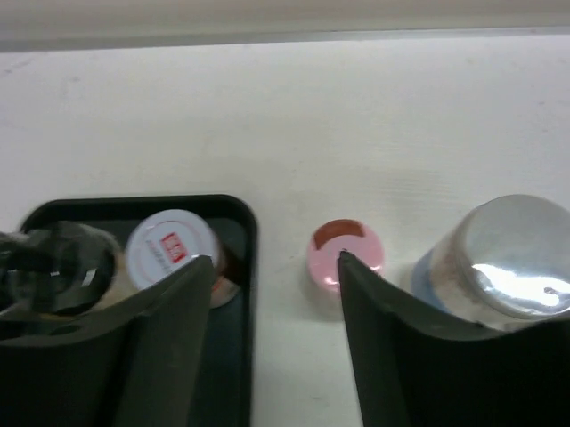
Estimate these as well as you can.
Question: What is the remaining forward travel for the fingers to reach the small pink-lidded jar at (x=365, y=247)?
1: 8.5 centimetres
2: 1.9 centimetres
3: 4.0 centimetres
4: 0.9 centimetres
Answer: 3: 4.0 centimetres

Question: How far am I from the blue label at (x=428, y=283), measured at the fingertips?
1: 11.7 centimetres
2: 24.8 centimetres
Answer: 1: 11.7 centimetres

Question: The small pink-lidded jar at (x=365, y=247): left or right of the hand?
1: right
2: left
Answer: 1: right

